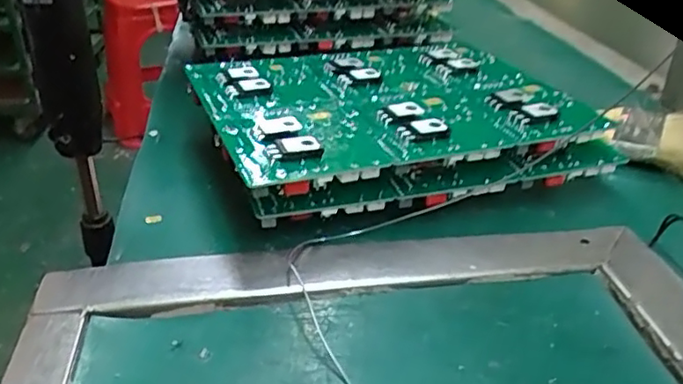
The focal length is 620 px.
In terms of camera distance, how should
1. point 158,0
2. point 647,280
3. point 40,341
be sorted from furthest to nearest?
point 158,0 > point 647,280 > point 40,341

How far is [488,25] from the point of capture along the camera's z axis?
66.5 centimetres

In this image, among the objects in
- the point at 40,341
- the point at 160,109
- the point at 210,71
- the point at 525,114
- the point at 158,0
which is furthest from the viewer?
the point at 158,0

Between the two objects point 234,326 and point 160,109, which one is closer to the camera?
point 234,326

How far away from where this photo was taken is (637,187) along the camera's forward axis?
0.40 meters

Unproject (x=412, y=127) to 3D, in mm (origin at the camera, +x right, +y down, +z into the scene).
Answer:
(38, -35, 334)

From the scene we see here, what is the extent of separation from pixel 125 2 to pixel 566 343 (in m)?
2.16

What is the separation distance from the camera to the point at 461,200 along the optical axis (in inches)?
13.24

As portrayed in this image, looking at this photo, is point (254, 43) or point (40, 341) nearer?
point (40, 341)

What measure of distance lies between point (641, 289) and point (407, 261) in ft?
0.35

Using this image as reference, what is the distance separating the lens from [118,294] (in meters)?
0.28

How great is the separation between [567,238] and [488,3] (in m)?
0.43

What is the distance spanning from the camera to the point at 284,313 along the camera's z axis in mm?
280

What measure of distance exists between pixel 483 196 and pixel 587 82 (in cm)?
35.5

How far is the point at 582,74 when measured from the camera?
0.63 metres

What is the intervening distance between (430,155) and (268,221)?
89mm

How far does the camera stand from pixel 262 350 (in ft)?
0.86

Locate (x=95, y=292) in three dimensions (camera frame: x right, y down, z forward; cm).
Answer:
(-11.1, 4.5, 27.9)

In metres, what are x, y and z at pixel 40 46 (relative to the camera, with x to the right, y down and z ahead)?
(-0.361, -0.175, 0.746)

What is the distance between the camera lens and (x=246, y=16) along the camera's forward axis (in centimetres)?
47.7

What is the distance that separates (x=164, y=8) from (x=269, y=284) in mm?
1971

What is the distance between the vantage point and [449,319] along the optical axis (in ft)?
0.91

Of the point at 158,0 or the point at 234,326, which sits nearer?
the point at 234,326
